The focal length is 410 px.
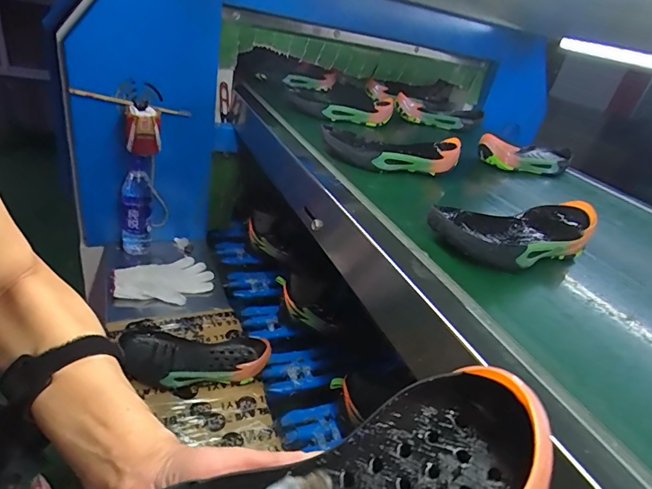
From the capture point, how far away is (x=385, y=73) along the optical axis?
108.6 centimetres

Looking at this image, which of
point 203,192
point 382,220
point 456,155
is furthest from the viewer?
point 203,192

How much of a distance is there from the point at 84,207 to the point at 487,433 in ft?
3.187

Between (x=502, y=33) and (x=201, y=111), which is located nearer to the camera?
(x=201, y=111)

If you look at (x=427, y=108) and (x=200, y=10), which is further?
(x=427, y=108)

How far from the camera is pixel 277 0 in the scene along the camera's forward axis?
82.6 centimetres

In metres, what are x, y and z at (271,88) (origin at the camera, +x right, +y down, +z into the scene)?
(-0.133, -0.384, 1.015)

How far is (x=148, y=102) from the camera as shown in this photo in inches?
33.59

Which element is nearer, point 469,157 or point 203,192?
point 469,157

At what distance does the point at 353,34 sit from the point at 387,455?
972 mm

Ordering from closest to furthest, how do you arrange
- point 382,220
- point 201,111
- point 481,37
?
1. point 382,220
2. point 201,111
3. point 481,37

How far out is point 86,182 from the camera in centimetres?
90.9

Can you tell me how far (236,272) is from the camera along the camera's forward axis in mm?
1033

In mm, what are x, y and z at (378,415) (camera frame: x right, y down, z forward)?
(30, 96, 231)

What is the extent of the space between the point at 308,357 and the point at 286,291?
0.474ft

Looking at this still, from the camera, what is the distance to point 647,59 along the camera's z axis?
30.85 inches

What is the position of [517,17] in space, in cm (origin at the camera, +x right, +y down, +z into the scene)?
(46.4, -55.1, 100.0)

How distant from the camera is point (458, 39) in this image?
1244 millimetres

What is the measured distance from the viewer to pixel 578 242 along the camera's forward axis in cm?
52.3

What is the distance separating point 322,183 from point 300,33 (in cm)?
55.4

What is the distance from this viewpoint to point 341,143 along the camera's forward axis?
0.667 m

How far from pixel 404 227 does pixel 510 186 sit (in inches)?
13.79

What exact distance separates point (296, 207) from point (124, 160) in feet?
1.497
